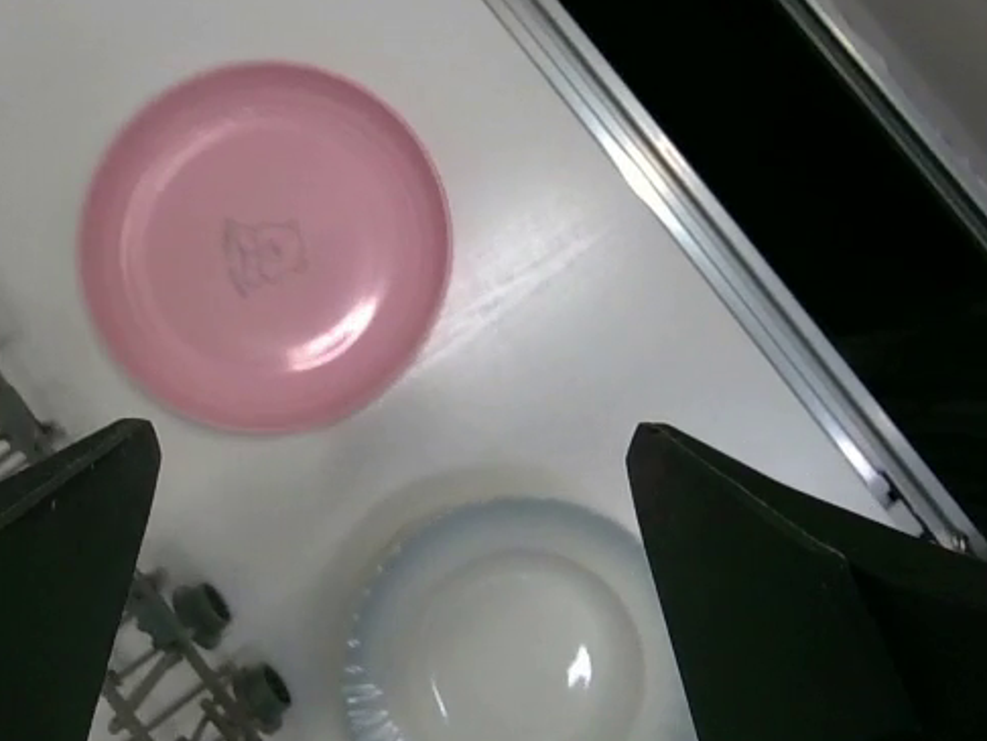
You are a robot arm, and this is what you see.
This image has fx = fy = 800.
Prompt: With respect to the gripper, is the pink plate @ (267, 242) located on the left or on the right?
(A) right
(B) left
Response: (B) left

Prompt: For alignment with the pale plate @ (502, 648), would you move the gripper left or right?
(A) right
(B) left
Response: (A) right

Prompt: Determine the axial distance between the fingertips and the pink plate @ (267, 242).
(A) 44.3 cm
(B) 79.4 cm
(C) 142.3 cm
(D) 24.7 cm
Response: (D) 24.7 cm

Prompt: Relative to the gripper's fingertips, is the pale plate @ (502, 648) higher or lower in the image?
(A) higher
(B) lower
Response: (B) lower

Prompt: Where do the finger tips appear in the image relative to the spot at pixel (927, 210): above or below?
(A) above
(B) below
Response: (B) below

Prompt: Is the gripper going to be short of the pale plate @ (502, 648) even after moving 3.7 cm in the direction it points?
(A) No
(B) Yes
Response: (B) Yes

